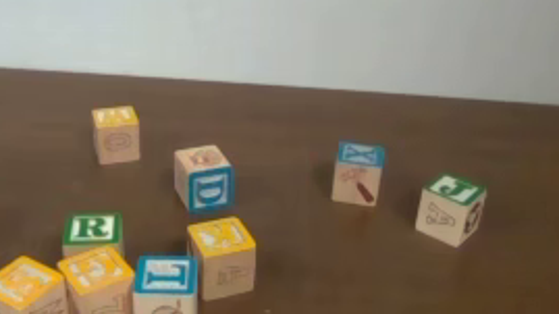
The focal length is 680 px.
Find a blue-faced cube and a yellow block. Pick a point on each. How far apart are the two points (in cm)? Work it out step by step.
Blue-faced cube: pixel (204, 171), depth ≈ 43.7 cm
Yellow block: pixel (223, 236), depth ≈ 36.9 cm
Gap in the image plane ≈ 3.6 cm
Depth gap = 43.7 − 36.9 = 6.8 cm
Straight-line distance = √(gap in the image plane² + depth gap²) = √(3.6² + 6.8²) = 7.7 cm
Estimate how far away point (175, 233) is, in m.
0.425
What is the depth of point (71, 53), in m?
0.643
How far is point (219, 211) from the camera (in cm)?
45.0
